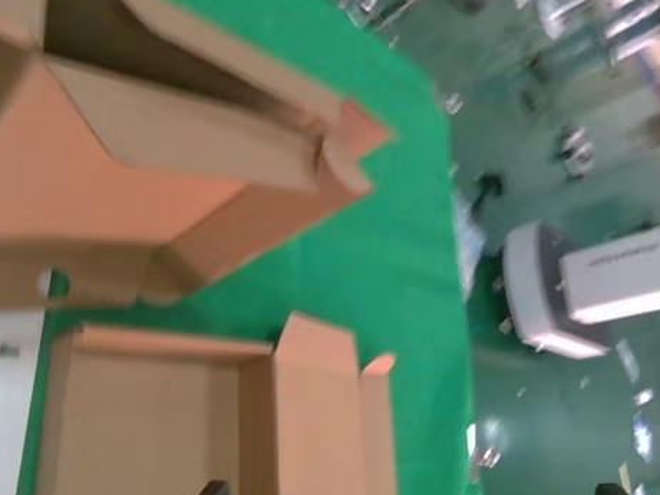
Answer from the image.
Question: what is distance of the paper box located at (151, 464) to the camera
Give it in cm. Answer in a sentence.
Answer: The z-distance from the camera to the paper box located at (151, 464) is 47.0 cm.

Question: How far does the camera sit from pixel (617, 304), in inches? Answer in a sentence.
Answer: The distance from the camera to pixel (617, 304) is 88.5 in.

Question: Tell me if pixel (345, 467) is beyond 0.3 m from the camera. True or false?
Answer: True

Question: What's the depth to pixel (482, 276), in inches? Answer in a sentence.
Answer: The distance between the lens and pixel (482, 276) is 95.9 in.

